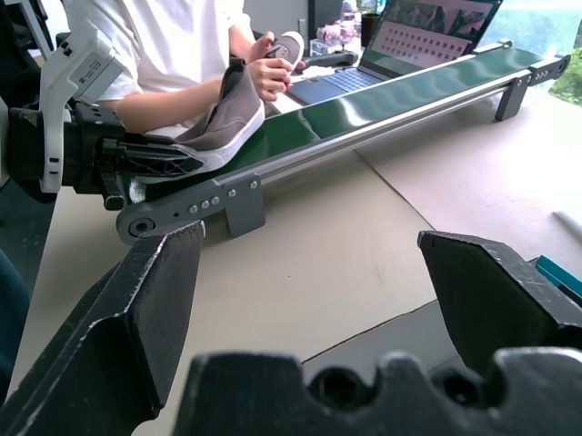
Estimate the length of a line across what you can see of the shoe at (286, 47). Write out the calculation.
Actual size ~ 6.0 cm
Edge pixels: (276, 41), (301, 57)
Size in the image = sqrt((301 - 276)**2 + (57 - 41)**2) = 30 px
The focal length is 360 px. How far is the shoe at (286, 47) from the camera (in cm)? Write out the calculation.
Depth = focal length * actual size / size in the image = 360 * 6.0 / 30 = 72.0 cm
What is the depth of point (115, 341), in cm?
6.0
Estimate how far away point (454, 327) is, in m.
0.088
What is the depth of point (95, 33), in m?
0.237
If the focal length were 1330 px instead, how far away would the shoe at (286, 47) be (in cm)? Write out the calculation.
Depth = focal length * actual size / size in the image = 1330 * 6.0 / 30 = 266.0 cm
